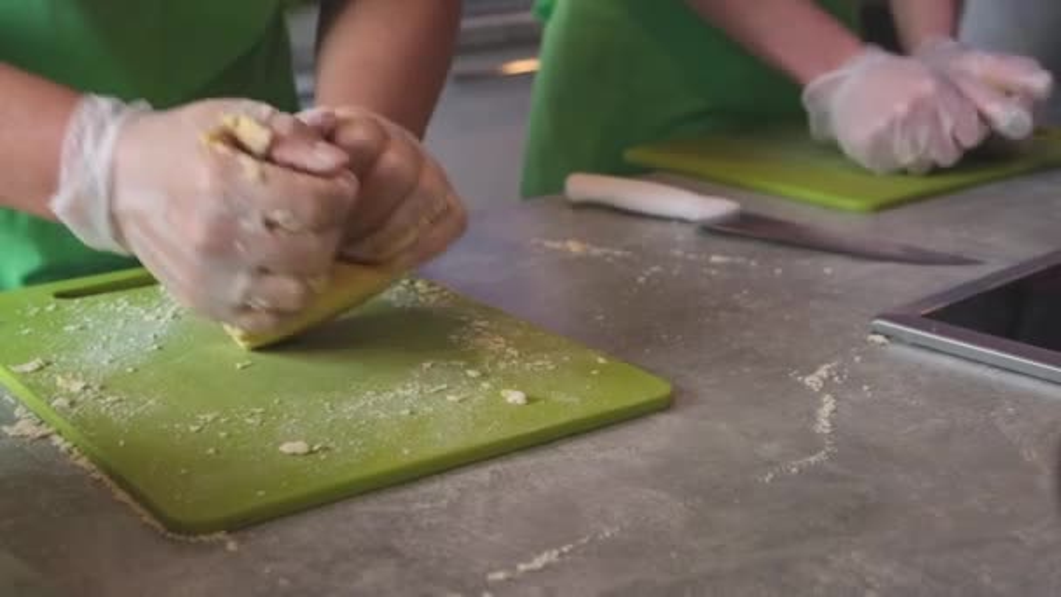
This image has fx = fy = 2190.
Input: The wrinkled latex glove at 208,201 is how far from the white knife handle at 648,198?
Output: 433 mm
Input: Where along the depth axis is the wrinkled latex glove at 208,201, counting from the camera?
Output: 1105 mm
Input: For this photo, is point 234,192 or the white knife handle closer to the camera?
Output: Point 234,192
